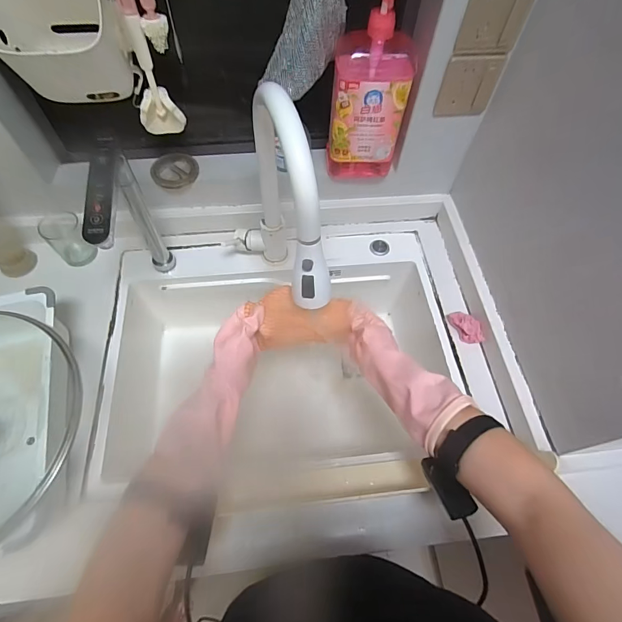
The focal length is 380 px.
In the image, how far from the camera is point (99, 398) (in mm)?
609

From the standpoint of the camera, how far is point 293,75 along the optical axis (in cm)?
54.1

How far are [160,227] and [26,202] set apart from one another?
22.2 cm

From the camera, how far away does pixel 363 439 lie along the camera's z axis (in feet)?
2.573

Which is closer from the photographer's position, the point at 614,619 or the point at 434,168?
the point at 614,619

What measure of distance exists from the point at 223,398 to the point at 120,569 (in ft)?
0.620

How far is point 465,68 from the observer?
54.8cm

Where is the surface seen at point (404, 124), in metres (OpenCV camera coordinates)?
(0.154, -0.310, 0.625)

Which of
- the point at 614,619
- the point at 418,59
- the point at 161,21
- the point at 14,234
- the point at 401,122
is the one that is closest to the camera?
the point at 614,619

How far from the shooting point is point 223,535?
0.503 meters

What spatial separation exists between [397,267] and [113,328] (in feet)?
1.839

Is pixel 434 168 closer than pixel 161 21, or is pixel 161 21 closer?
pixel 161 21

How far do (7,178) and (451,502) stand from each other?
0.818 metres

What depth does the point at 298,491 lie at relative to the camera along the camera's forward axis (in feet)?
1.790

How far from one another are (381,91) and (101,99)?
0.406 m

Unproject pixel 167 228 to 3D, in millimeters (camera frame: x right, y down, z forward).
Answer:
(-283, -162, 742)

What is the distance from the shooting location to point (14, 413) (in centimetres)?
57.3

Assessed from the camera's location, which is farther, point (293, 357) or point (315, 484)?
point (293, 357)

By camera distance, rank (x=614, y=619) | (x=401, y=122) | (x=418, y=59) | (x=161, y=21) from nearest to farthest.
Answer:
(x=614, y=619) < (x=161, y=21) < (x=418, y=59) < (x=401, y=122)

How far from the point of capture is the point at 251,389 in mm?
794

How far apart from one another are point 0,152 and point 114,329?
331 millimetres

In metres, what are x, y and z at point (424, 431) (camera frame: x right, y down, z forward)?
(0.130, 0.137, 0.428)

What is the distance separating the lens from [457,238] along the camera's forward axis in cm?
72.0
